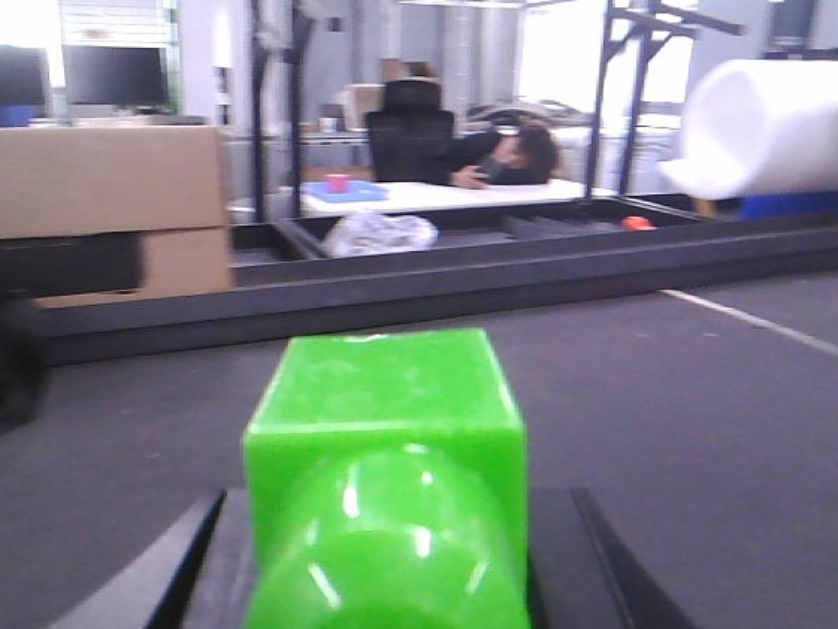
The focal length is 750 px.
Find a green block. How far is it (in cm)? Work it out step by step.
Position in the image: (383, 441)
Edge pixels: (253, 523), (526, 523)
Span in the image = 526 − 253 = 273 px
Real span ≈ 3.4 cm
Depth = focal length × real span / span in the image = 750 × 3.4 / 273 = 9.3 cm
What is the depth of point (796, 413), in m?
0.85
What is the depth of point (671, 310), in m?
1.22
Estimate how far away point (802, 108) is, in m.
1.83
